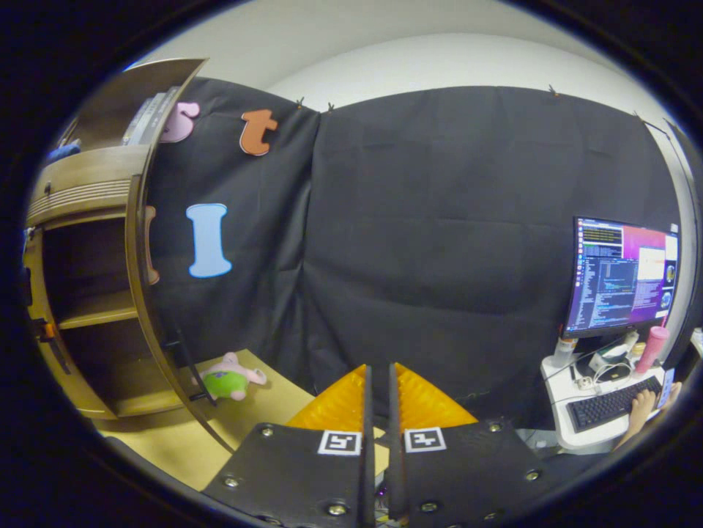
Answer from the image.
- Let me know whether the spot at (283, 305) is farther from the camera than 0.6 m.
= Yes.
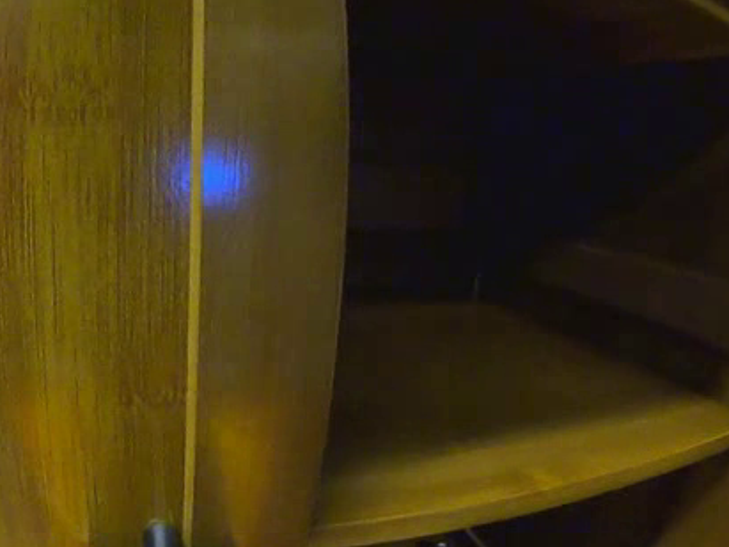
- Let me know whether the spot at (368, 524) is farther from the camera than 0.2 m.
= No.
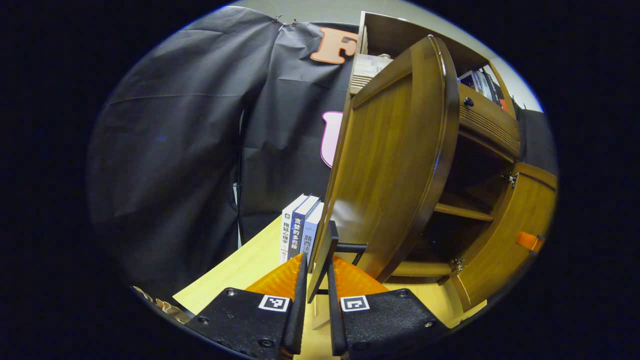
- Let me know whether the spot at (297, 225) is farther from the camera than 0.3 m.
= Yes.
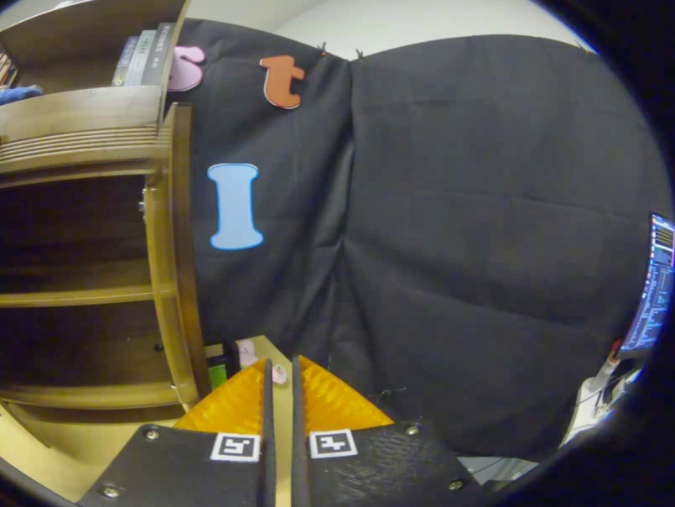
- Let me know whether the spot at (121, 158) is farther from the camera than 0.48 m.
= No.
